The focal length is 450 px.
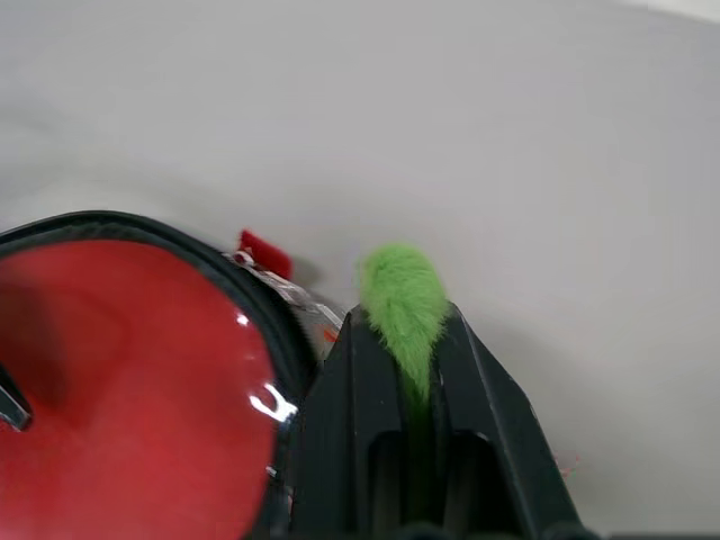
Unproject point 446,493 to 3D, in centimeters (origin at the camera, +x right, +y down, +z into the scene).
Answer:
(1.3, 3.3, 6.4)

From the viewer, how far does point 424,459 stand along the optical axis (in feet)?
0.212

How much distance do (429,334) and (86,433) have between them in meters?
0.122

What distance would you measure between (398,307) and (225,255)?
95 millimetres

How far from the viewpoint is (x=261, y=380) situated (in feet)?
0.436

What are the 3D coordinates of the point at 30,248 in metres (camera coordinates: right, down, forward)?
(-0.123, -0.009, 0.163)

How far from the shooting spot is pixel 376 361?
0.224 feet

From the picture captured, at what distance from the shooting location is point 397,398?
0.063m

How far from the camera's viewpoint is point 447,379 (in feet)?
0.215

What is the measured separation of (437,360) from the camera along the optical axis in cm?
6.9

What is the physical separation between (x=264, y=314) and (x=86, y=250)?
0.077 metres

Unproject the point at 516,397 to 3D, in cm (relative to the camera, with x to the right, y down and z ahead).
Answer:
(2.4, 1.9, 6.6)

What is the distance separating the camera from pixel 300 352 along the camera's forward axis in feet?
0.451

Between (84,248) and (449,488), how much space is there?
15.6cm

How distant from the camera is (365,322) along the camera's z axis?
0.253ft

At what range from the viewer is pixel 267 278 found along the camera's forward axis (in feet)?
0.502

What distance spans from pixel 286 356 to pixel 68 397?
7.4 cm
